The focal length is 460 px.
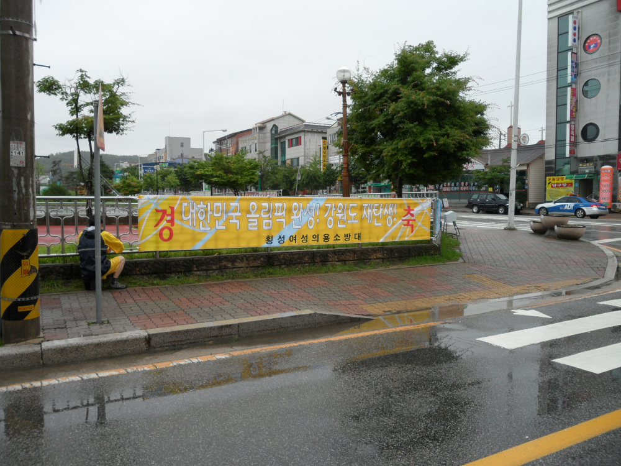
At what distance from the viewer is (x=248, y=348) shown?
18.4ft

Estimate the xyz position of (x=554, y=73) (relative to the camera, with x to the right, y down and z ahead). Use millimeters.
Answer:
(19596, -12806, 37000)

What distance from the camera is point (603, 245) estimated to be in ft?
50.2

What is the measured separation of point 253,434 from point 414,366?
2.13 m

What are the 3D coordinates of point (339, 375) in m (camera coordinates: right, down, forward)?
(0.30, 1.45, 4.68)

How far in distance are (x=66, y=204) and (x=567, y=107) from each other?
126 ft

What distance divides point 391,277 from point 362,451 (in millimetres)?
6757

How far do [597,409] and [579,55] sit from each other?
39446 mm

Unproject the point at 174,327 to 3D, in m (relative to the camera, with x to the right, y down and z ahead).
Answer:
(-1.71, 1.19, 5.80)

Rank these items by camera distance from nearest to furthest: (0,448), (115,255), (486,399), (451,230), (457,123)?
(0,448) < (486,399) < (115,255) < (457,123) < (451,230)

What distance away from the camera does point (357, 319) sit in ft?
22.8

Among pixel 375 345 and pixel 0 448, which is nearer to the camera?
pixel 0 448

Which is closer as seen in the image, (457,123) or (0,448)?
(0,448)

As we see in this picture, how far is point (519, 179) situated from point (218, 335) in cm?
4206

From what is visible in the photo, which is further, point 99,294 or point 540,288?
point 540,288

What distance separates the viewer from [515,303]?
26.7 ft

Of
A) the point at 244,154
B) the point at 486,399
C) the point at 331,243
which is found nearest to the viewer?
the point at 486,399

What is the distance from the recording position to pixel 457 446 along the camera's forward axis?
3283 millimetres

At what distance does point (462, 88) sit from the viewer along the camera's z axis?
46.0 feet

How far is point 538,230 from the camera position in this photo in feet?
56.2

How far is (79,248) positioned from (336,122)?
196ft

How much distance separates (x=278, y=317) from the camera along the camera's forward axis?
21.1ft

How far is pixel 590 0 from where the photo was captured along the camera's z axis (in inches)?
1356
